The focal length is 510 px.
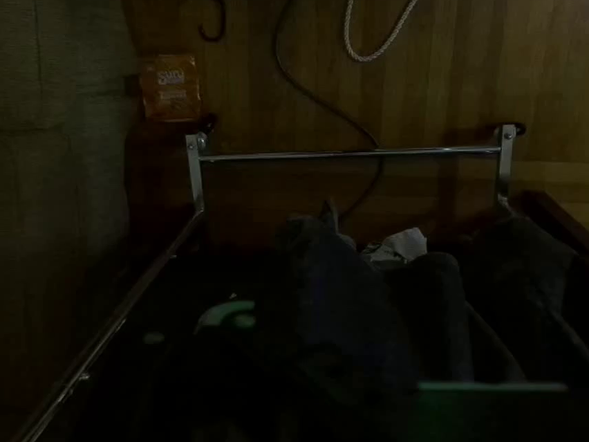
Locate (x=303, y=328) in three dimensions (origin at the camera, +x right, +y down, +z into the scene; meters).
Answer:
(0.007, 0.083, 0.396)

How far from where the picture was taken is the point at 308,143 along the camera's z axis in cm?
131.4

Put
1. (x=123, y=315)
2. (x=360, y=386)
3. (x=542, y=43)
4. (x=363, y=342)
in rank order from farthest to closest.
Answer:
(x=542, y=43) → (x=123, y=315) → (x=363, y=342) → (x=360, y=386)

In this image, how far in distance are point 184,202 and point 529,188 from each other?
3.015 feet

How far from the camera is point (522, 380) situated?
46.9 centimetres

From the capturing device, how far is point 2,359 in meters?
0.979

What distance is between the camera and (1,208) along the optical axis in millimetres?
870

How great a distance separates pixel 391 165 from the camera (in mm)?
1312

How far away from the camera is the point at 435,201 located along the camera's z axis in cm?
133.5

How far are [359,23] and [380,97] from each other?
18.2 cm

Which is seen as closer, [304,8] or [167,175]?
[304,8]

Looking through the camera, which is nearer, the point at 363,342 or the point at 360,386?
the point at 360,386

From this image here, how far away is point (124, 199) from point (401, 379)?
0.989m

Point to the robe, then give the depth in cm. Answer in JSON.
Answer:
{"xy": [358, 293], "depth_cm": 51.1}

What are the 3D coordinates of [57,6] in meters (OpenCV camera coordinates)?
(-0.368, -0.335, 0.823)

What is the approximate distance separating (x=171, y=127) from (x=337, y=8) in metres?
0.509

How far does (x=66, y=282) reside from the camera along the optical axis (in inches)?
39.19

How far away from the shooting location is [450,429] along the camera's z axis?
7.6 centimetres
